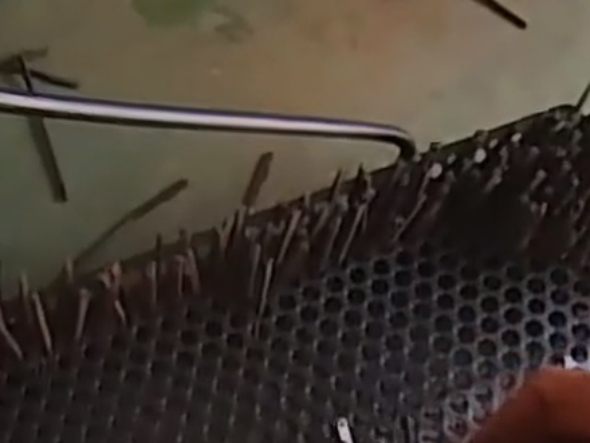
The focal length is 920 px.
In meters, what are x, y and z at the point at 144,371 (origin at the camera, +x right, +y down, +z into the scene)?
(-0.065, 0.064, 0.387)

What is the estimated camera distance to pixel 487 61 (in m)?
0.595

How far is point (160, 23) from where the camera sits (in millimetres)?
564

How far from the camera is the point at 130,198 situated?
0.511 m

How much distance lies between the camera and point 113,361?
0.388 m

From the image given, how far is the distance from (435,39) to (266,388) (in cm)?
29.2

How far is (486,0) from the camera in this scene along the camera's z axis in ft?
1.996

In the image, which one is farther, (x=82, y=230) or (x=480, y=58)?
(x=480, y=58)

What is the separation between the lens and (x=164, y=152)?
0.522 metres

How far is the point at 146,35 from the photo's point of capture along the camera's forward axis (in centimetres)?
55.9

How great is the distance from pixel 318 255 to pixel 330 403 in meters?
0.067

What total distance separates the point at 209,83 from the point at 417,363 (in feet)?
0.746

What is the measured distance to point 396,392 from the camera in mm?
399

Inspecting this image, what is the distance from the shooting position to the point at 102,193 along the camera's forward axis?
1.673ft

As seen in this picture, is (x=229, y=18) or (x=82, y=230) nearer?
(x=82, y=230)

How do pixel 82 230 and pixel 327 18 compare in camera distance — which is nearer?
pixel 82 230

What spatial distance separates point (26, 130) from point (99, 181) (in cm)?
5.4

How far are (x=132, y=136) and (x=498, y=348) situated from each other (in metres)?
0.238

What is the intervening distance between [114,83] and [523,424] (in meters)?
0.318

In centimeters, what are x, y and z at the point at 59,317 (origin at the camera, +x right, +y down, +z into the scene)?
(-10.3, 4.2, 39.2)

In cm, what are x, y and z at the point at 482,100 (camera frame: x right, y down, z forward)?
(11.4, -7.4, 58.7)
